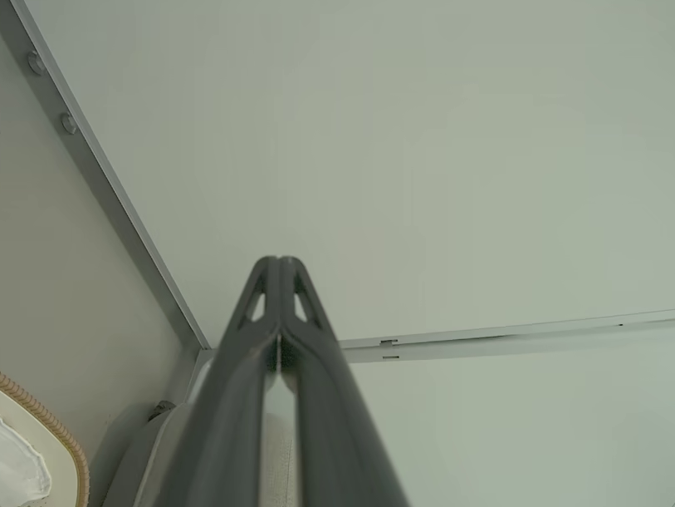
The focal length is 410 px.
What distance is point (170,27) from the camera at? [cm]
49.0
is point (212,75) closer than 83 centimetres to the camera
yes
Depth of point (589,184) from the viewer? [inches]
24.9
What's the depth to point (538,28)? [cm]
51.7
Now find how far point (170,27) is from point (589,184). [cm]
61.2
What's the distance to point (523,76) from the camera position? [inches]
21.6
